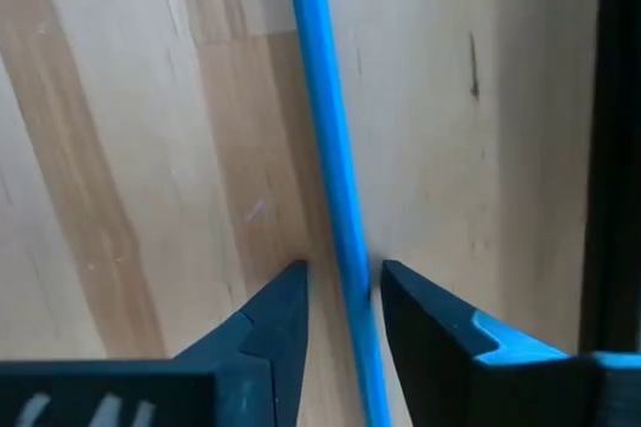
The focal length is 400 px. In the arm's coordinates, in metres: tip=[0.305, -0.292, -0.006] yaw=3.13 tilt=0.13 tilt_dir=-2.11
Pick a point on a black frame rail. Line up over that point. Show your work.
Black frame rail: at (639, 172)
Spot straight below the gripper: (350, 276)
Error right in the picture ≈ 0.071 m
Error up in the picture ≈ 0.031 m
Picture right, in the arm's axes = (cos(yaw), sin(yaw)) = (cos(3.13), sin(3.13)) = (-1.000, 0.012)
Picture up, in the arm's axes = (-sin(yaw), cos(yaw)) = (-0.012, -1.000)
Move = error right * picture right + error up * picture up = 0.071 * (-1.000, 0.012) + 0.031 * (-0.012, -1.000) = (-0.071, -0.030) m
Goal = tip + move = (0.305, -0.292) + (-0.071, -0.030) = (0.234, -0.322) m
Distance to move = sqrt((-0.071)^2 + (-0.030)^2) = 0.077 m
Lined up to begin with (within 0.02 m)? 0.077 >= 0.02, so no
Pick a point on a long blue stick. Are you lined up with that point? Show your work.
Long blue stick: at (334, 221)
Spot straight below the gripper: (350, 276)
Error right in the picture ≈ -0.005 m
Error up in the picture ≈ 0.017 m
Picture right, in the arm's axes = (cos(yaw), sin(yaw)) = (cos(3.13), sin(3.13)) = (-1.000, 0.012)
Picture up, in the arm's axes = (-sin(yaw), cos(yaw)) = (-0.012, -1.000)
Move = error right * picture right + error up * picture up = -0.005 * (-1.000, 0.012) + 0.017 * (-0.012, -1.000) = (0.005, -0.017) m
Goal = tip + move = (0.305, -0.292) + (0.005, -0.017) = (0.310, -0.309) m
Distance to move = sqrt(0.005^2 + (-0.017)^2) = 0.018 m
Lined up (within 0.02 m)? 0.018 < 0.02, so yes
